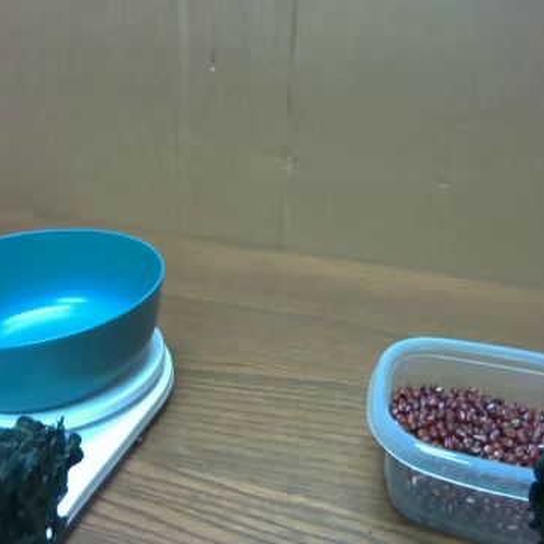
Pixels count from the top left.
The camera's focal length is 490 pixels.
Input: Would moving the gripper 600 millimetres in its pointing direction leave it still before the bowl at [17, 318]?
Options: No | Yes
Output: No
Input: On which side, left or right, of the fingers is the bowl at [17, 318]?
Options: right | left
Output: left
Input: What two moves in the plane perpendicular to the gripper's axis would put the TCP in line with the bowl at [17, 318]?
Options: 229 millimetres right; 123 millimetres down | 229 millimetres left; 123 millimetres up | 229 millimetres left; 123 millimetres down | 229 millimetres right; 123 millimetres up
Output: 229 millimetres left; 123 millimetres down
